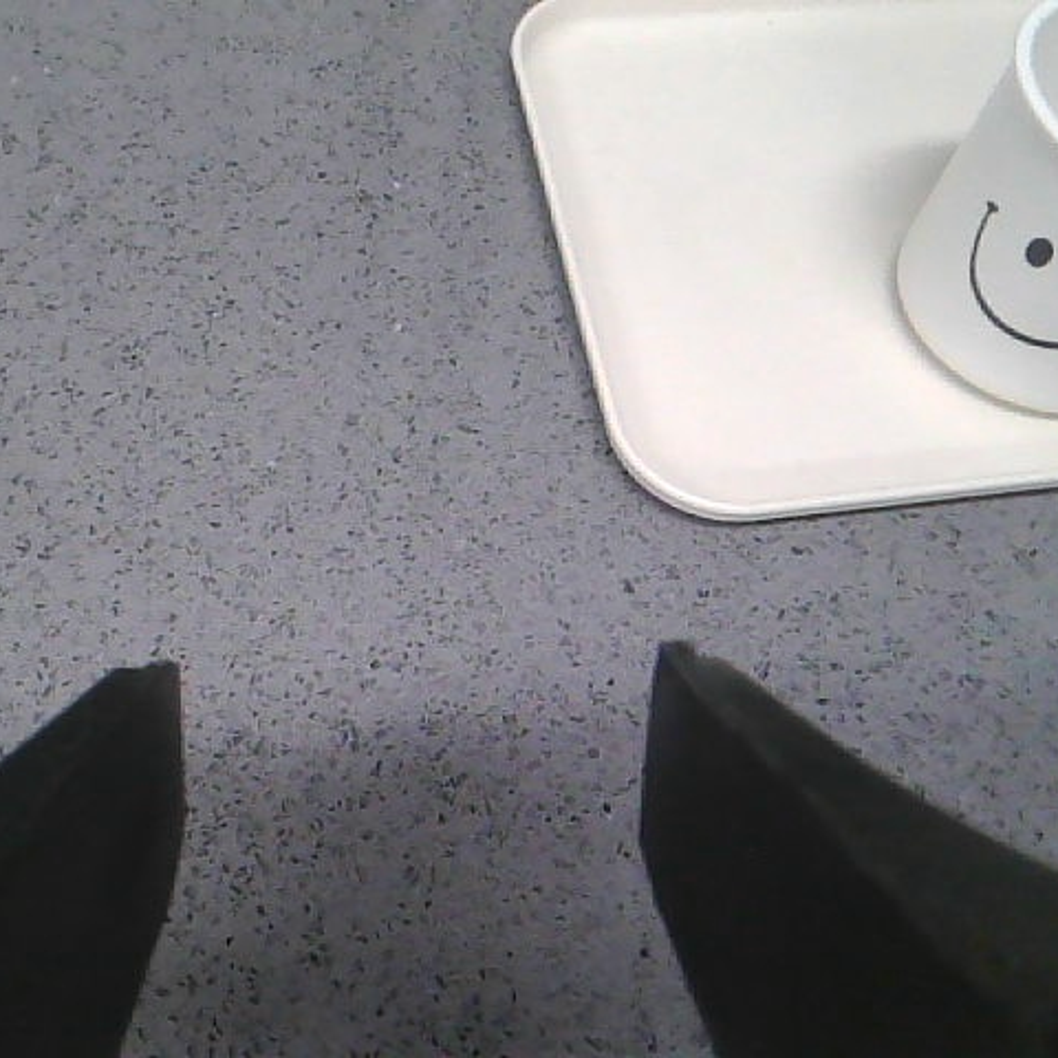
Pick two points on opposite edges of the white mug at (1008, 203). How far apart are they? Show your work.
Physical size ≈ 9.6 cm
Endpoints: (1008, 71), (1008, 400)
Size in the image = 400 - 71 = 329 px
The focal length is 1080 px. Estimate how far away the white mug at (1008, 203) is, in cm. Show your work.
Distance from the camera = focal length · physical size / size in the image = 1080 · 9.6 / 329 = 31.5 cm
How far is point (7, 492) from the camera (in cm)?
30.1
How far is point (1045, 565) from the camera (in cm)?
31.0
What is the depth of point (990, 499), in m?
0.320
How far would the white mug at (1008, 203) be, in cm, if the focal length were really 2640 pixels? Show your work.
Distance from the camera = focal length · physical size / size in the image = 2640 · 9.6 / 329 = 77.0 cm
